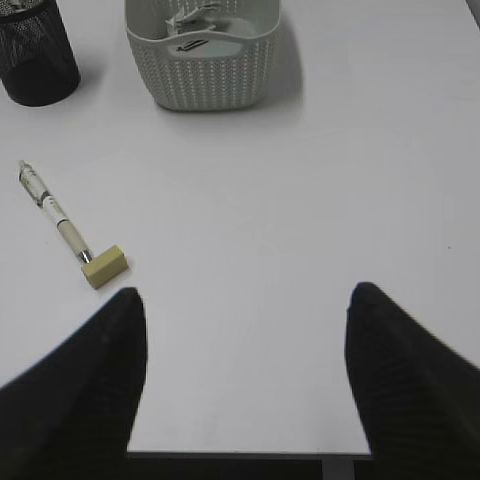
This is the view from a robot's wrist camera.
Depth-wise, along the approach, the basket at pixel [204, 55] lies in front of the fingers by 361 millimeters.
The basket at pixel [204, 55] lies to the gripper's left.
